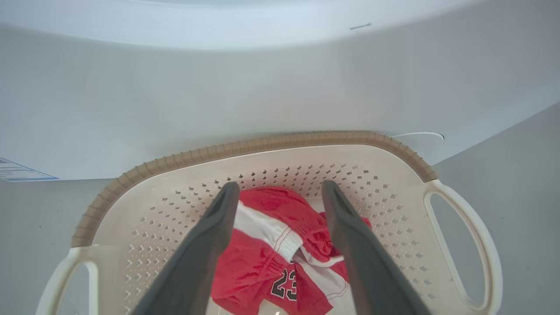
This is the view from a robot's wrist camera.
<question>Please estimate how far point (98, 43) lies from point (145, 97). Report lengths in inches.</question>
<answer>1.4</answer>
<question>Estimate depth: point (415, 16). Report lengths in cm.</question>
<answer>9.2</answer>
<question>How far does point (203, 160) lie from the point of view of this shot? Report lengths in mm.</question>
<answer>180</answer>
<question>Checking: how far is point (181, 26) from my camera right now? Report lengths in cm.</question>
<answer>9.8</answer>
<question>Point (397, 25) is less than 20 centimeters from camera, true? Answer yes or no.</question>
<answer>yes</answer>
